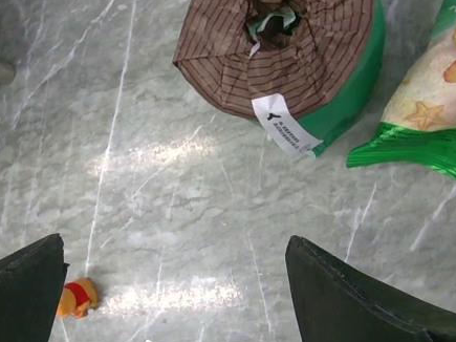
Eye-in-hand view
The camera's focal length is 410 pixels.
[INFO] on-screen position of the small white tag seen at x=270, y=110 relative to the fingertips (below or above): Above.
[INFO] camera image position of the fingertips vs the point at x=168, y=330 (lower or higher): Higher.
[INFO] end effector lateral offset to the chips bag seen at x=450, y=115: Right by 15.7 cm.
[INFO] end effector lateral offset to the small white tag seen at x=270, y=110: Right by 5.1 cm.
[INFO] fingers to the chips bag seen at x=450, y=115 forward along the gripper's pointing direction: 10.8 cm.
